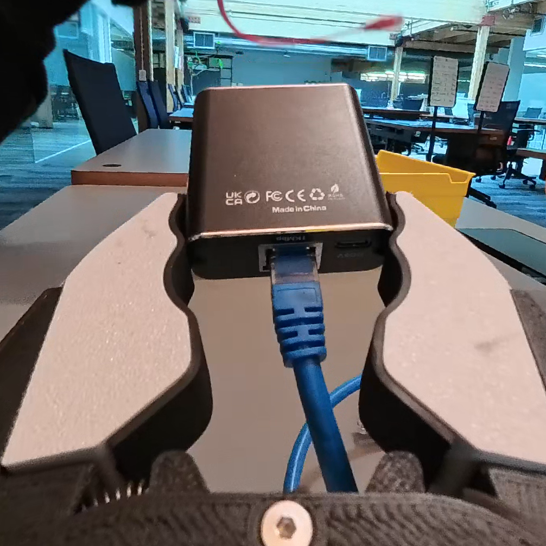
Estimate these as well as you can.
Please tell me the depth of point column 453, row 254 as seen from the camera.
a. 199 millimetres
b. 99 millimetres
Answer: b
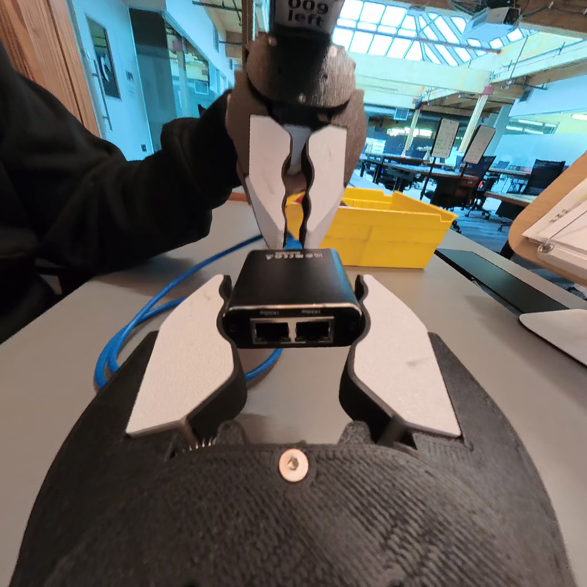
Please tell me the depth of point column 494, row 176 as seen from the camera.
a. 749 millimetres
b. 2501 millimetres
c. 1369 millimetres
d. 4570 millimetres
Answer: d
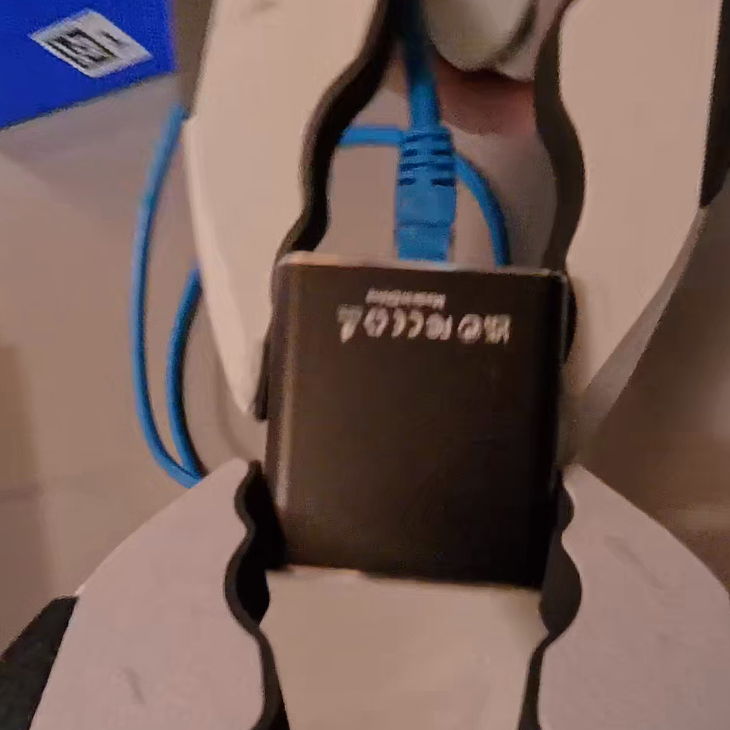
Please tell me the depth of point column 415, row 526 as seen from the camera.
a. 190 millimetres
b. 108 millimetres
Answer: b
